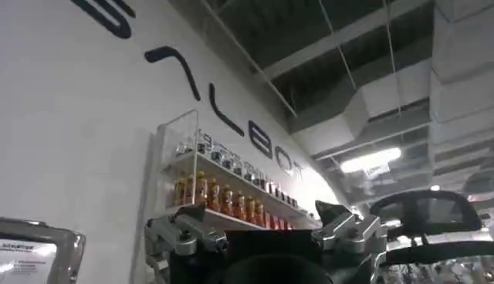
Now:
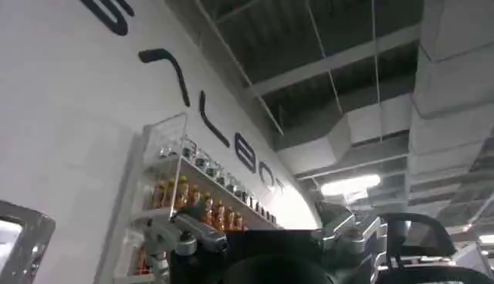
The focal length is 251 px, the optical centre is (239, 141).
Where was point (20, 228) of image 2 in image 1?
[55, 247]
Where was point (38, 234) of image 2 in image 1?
[71, 253]
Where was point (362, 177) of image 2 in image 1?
[382, 152]
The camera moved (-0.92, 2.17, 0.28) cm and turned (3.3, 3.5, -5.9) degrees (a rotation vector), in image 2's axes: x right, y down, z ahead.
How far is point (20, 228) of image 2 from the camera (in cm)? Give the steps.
Match in image 1: (55, 247)
Lens distortion: small
Without the rotation = (55, 247) rotated by (-3.3, -3.5, 5.9) degrees = (13, 248)
Disparity in y = 248 - 228 = 20 px
Pixels from centre = 248 - 141 = 107 px
Depth = (focal length × move down - pixels from centre × move ahead) / disparity = (251 × 2.17 - 107 × 0.28) / 20 = (544.67 - 29.96) / 20 = 514.71 / 20 = 25.7 cm
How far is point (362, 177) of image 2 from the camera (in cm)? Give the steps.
Match in image 1: (382, 152)
Lens distortion: small
Without the rotation = (382, 152) rotated by (-3.3, -3.5, 5.9) degrees = (361, 179)
Disparity in y = 179 - 177 = 2 px, too small to triangulate
Depth ≈ 303.5 cm
